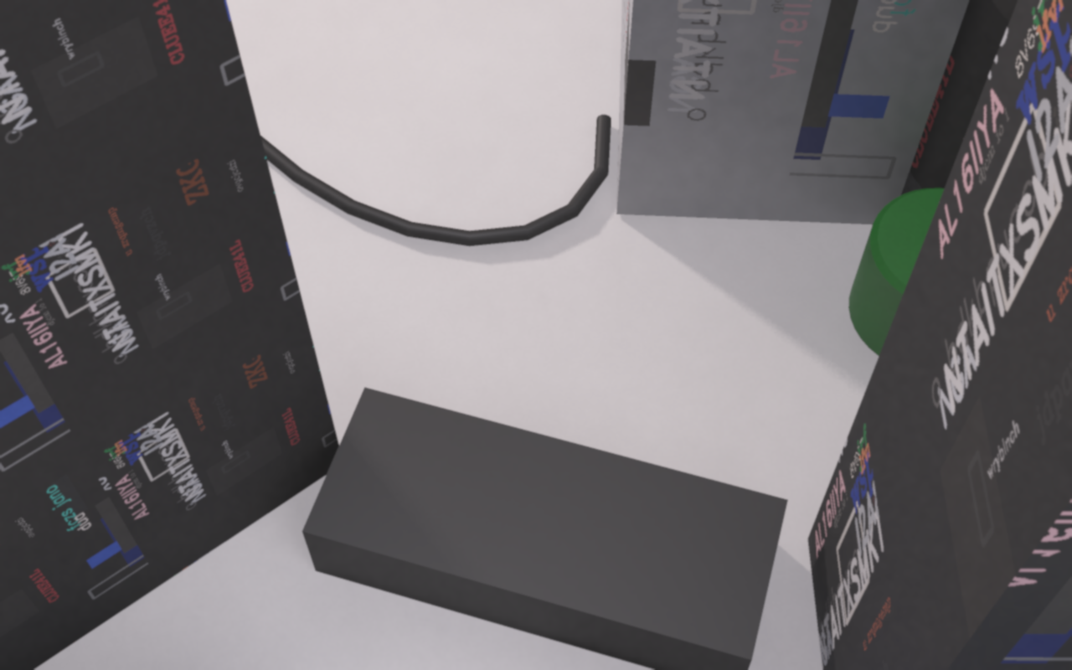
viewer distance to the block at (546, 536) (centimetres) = 26.8
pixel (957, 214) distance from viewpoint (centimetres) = 18.5
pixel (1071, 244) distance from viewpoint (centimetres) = 14.5
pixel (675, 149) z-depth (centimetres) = 31.4
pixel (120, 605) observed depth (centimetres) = 27.7
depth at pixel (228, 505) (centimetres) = 27.8
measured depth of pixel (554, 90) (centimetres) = 35.8
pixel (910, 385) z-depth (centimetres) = 20.8
